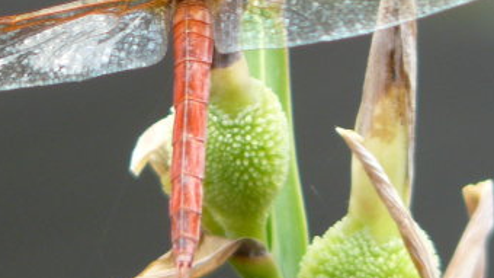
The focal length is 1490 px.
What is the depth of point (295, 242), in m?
0.16
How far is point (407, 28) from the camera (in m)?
0.15
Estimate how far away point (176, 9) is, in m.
0.17
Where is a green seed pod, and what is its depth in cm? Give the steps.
Position in the image: (243, 153)
Opposite edges: (243, 64), (243, 235)
Span in the image = 235 - 64 = 171 px
Actual span ≈ 1.7 cm
Distance from the camera = focal length · actual span / span in the image = 1490 · 1.7 / 171 = 14.8 cm
